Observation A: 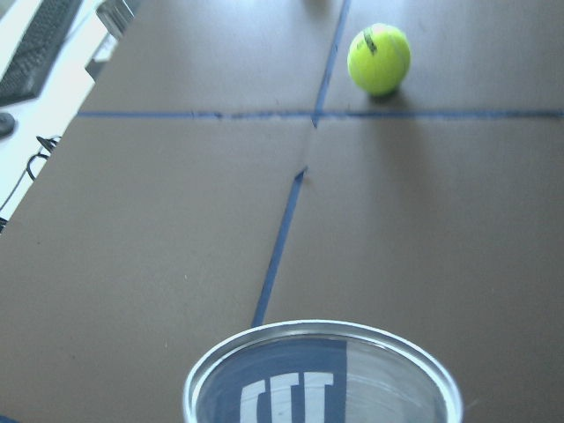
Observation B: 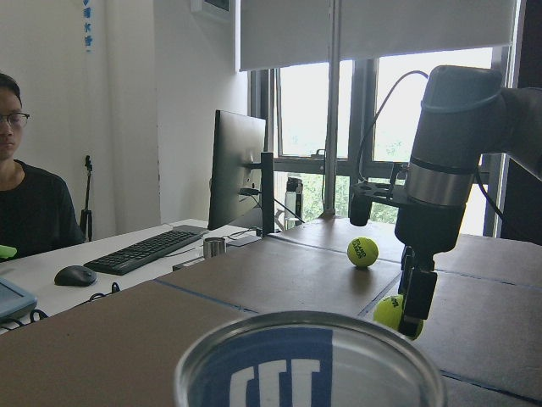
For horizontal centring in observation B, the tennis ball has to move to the left.
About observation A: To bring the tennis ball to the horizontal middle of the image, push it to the left.
